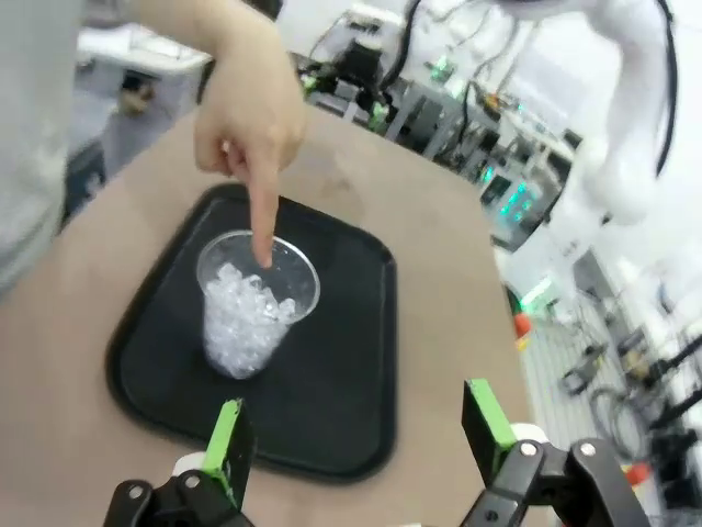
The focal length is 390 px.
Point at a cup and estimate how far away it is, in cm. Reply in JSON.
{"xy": [259, 290], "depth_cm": 31.8}
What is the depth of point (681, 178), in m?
2.06
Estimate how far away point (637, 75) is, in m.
0.48
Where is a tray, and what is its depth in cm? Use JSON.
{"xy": [320, 403], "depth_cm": 35.4}
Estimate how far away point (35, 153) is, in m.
0.30
